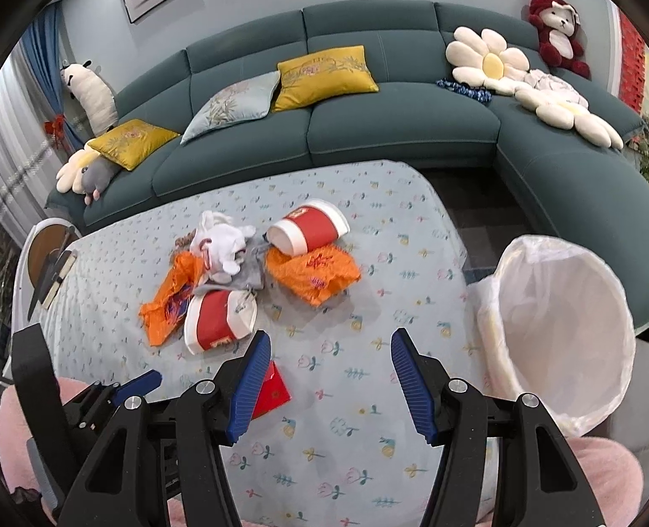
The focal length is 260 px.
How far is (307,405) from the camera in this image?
23.3 centimetres

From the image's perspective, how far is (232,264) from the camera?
0.332 metres

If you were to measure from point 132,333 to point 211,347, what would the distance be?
19.5 cm

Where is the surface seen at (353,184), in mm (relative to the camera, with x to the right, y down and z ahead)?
(51, -139, 443)

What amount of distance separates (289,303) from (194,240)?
175mm

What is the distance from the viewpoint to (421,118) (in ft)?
2.404

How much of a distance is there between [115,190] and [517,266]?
1.532m

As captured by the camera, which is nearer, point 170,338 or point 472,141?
point 170,338

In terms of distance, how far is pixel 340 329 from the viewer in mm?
281

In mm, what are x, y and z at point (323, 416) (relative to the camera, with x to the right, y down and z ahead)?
(-2, 148, 224)

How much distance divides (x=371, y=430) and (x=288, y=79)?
4.065ft

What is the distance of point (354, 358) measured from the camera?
0.840ft

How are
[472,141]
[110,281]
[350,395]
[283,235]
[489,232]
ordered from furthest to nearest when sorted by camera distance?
[489,232], [472,141], [110,281], [283,235], [350,395]

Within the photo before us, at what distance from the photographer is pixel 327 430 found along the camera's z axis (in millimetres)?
214

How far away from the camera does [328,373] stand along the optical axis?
25.2 centimetres

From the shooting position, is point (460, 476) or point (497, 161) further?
point (497, 161)

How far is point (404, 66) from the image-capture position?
0.967 meters

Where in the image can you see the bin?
(561,330)
